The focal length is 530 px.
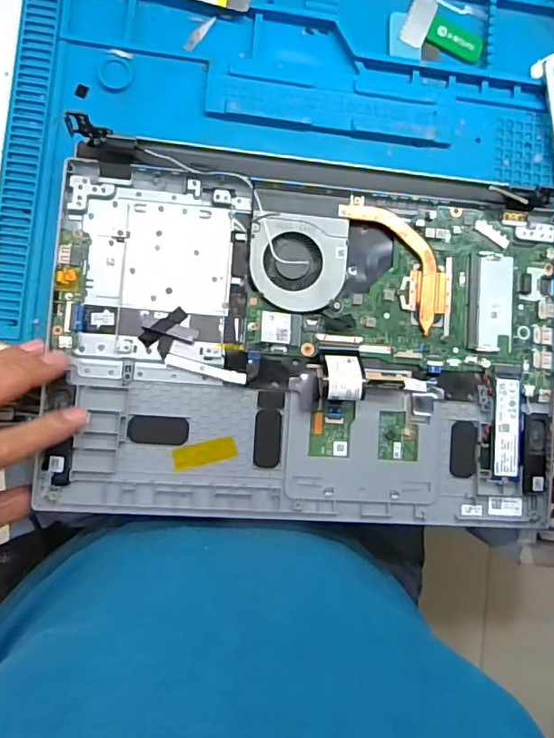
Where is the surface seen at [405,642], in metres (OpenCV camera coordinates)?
(0.070, 0.149, 0.298)

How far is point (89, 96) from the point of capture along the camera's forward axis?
0.374 m

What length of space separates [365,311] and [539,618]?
3.403 feet

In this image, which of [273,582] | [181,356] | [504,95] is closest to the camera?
[273,582]

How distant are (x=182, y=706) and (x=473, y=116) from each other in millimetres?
431

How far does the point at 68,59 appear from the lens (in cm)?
37.4

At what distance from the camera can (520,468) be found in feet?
1.273

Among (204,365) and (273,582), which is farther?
(204,365)

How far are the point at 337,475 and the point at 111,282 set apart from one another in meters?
0.206

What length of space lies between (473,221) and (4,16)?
37.2cm

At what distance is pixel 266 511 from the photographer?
0.374 metres

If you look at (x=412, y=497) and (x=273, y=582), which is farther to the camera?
(x=412, y=497)

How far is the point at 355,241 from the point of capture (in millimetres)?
385

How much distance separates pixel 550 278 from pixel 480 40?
197 mm

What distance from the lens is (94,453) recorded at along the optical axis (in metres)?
0.363

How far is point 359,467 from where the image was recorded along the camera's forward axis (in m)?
0.380

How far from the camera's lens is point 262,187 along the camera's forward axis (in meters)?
0.372

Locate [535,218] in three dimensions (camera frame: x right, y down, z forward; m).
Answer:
(0.197, -0.115, 0.399)

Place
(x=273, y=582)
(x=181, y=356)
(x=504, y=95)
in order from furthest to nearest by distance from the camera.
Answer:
(x=504, y=95) → (x=181, y=356) → (x=273, y=582)

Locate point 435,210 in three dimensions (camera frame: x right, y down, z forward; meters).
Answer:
(0.117, -0.118, 0.387)

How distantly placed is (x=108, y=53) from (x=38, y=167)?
9.8cm

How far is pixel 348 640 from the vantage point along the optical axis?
29.1cm

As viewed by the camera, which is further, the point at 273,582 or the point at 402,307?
the point at 402,307
